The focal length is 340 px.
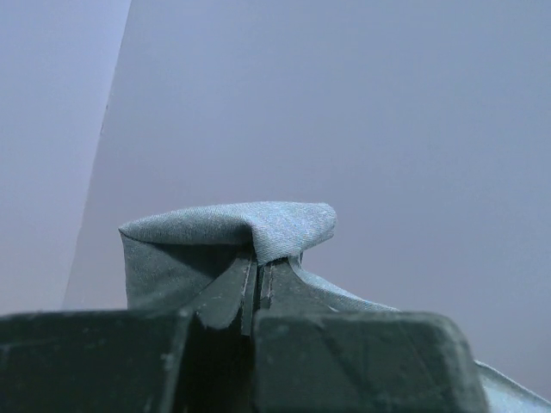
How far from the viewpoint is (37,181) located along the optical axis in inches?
21.13

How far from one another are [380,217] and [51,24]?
0.571 m

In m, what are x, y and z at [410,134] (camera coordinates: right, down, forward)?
(0.220, -0.127, 0.557)

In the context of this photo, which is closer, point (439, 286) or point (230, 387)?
point (230, 387)

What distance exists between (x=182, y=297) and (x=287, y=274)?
0.243 ft

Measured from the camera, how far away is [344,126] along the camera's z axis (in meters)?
0.584

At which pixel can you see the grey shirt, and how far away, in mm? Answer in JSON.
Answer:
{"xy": [228, 225], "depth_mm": 124}

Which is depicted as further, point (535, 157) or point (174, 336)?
point (535, 157)

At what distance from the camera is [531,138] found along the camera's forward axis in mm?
521

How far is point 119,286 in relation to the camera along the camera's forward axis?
0.755 metres

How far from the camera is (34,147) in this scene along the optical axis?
506mm

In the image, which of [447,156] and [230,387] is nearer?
[230,387]

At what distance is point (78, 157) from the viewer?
62.4 centimetres

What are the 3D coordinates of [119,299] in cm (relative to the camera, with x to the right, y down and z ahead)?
(-36.2, 20.2, 76.4)

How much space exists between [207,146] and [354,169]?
27.6 cm

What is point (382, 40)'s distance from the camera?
0.538 m

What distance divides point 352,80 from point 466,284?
0.403 meters

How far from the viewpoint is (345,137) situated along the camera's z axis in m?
0.588
